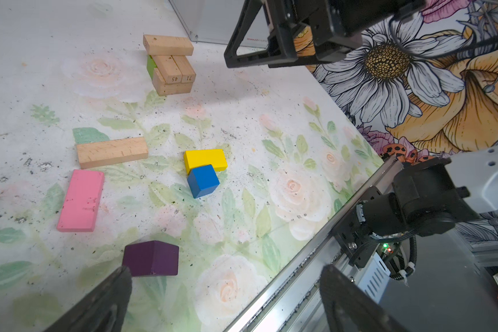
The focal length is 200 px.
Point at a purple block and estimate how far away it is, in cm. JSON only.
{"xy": [151, 258], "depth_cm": 19.0}
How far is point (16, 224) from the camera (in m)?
0.186
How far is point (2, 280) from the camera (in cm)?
16.6
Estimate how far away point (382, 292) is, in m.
0.320
